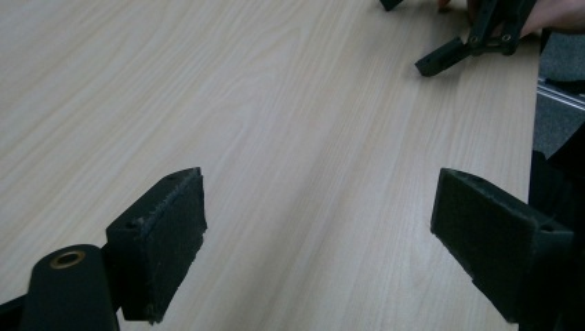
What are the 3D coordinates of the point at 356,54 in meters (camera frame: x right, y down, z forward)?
(0.062, -0.108, 0.290)

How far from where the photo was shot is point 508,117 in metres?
0.269

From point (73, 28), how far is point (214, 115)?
16.9 cm

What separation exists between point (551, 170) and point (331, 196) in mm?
345

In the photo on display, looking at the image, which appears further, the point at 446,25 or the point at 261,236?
the point at 446,25

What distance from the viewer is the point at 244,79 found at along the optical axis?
266 millimetres

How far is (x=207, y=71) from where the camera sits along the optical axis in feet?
0.875

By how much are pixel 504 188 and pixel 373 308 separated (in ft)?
0.476

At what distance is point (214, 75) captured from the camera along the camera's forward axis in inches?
10.44

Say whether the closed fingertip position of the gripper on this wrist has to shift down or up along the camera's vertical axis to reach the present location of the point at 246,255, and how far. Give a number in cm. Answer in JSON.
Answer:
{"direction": "down", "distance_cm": 5.2}

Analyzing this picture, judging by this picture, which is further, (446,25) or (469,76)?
(446,25)

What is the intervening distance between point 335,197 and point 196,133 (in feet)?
0.394

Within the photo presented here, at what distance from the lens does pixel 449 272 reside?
0.666 feet

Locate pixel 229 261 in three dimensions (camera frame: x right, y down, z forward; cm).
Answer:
(-4.1, 6.3, 19.6)

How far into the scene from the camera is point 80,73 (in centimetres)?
25.5

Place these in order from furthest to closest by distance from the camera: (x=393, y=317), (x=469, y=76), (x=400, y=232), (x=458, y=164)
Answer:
(x=469, y=76)
(x=458, y=164)
(x=400, y=232)
(x=393, y=317)

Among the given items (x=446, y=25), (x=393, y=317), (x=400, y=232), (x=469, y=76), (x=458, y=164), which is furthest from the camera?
(x=446, y=25)

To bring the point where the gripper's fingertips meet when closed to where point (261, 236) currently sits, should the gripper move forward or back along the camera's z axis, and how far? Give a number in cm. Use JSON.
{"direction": "forward", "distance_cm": 9.1}

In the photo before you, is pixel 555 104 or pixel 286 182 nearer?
pixel 286 182

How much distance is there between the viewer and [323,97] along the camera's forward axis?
0.863 feet

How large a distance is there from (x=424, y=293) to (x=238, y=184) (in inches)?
5.79

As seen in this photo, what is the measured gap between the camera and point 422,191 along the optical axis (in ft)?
0.751

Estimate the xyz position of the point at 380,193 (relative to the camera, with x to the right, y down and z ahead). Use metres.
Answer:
(0.066, 0.021, 0.226)

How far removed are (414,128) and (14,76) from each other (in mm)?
339

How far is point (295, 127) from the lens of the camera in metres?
0.247

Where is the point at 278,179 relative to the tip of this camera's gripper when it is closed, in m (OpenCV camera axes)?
(-0.021, 0.003, 0.111)

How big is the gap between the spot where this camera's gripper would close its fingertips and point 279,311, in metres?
0.111
